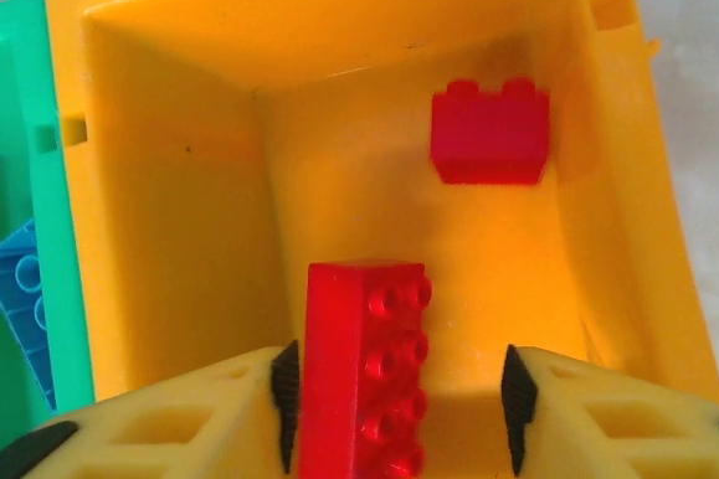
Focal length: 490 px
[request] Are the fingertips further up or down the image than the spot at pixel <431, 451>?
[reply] up
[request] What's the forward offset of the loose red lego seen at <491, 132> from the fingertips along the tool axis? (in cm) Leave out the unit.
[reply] 4.9
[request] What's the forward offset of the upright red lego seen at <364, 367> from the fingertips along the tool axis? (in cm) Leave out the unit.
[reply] 1.6
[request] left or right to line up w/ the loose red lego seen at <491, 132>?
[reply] right
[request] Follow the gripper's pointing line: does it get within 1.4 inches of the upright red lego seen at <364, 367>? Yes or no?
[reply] yes
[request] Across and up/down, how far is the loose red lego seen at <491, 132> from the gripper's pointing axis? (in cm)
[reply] right by 2.3; up by 3.1
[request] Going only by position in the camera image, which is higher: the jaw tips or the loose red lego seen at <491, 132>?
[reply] the loose red lego seen at <491, 132>
